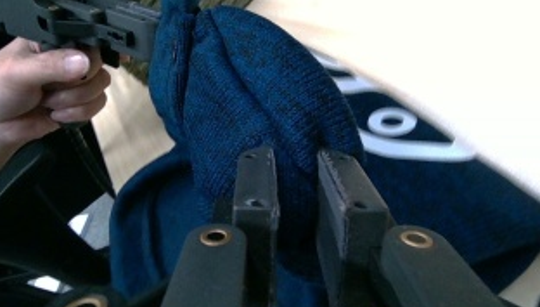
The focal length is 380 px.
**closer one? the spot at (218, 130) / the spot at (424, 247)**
the spot at (424, 247)

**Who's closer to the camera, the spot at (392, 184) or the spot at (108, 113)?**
the spot at (392, 184)

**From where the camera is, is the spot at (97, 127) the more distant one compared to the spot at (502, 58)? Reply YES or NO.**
YES

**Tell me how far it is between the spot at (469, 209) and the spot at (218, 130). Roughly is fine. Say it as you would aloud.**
eleven centimetres

